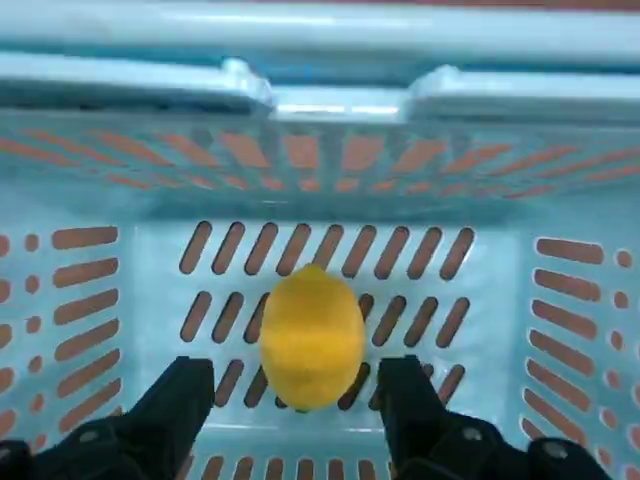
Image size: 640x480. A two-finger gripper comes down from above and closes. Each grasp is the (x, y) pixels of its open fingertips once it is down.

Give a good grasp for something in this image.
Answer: [[244, 338], [379, 324]]

